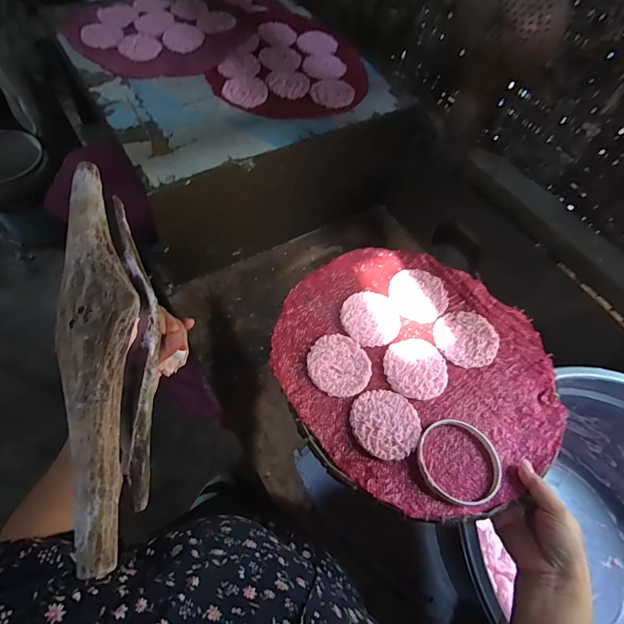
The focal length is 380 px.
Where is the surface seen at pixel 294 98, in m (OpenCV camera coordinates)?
(-0.036, -0.382, 0.703)

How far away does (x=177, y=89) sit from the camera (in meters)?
0.684

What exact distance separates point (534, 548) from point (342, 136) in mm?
642

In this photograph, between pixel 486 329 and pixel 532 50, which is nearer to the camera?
pixel 486 329

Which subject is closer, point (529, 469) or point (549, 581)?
point (549, 581)

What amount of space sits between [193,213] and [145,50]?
38.4cm

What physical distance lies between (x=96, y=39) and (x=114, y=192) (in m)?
0.333

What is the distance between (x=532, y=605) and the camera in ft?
1.196

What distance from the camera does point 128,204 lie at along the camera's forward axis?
3.256ft

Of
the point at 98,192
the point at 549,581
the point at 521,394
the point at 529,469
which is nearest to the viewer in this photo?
the point at 98,192

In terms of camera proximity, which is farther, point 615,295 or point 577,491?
point 615,295

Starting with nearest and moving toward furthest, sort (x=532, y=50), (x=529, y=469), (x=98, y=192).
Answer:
(x=98, y=192)
(x=529, y=469)
(x=532, y=50)

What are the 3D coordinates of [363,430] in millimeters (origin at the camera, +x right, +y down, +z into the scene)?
(56, 134, 428)

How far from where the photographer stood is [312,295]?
51.2 centimetres

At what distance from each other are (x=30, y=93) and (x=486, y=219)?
5.856 ft

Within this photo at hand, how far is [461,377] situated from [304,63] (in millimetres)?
660

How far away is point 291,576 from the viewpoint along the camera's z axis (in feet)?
0.973

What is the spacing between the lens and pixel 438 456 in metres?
0.431

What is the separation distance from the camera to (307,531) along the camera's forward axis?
0.557 m

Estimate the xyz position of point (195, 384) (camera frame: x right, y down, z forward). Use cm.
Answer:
(-42.0, 26.1, 130.6)

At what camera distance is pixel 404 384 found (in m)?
0.467

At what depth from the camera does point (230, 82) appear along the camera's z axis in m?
0.700

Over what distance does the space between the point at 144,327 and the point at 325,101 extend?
1.951 ft
